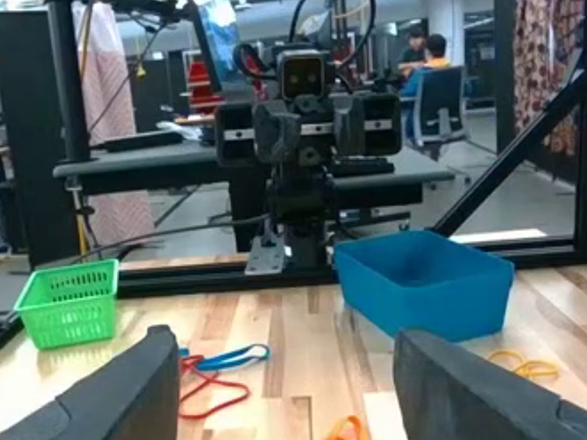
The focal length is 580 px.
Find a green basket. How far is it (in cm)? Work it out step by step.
Pixel: (64, 306)
Opposite edges: (19, 313), (113, 299)
Apparent size = sqrt((113 - 19)**2 + (313 - 299)**2) = 95 px
Actual size ~ 10.3 cm
Depth = focal length * actual size / apparent size = 580 * 10.3 / 95 = 62.9 cm
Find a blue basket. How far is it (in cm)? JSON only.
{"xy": [403, 268], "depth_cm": 70.7}
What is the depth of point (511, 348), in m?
0.53
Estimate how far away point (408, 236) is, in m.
0.70
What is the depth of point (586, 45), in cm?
65.0
